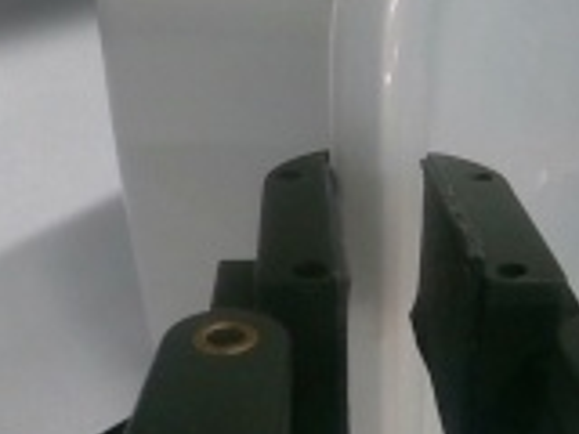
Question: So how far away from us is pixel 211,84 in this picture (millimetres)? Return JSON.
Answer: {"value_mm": 142}

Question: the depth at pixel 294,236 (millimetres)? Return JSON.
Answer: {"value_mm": 90}

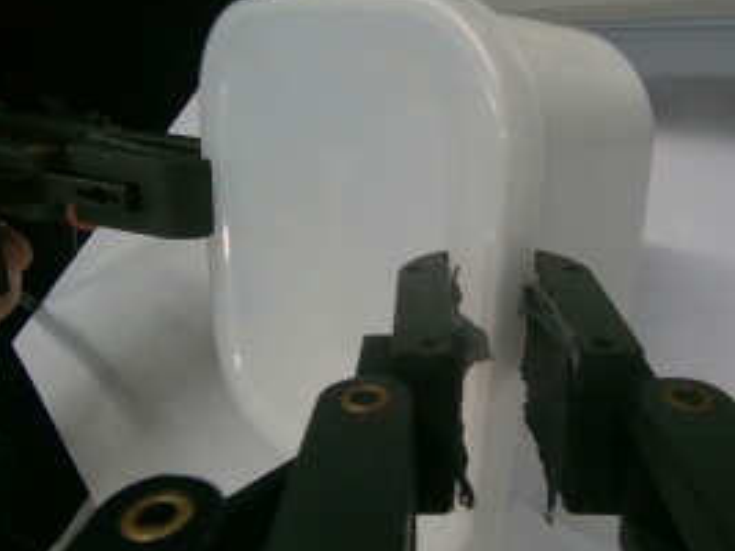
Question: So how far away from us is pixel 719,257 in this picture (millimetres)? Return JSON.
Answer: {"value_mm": 163}

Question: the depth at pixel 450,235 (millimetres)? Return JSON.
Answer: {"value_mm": 104}

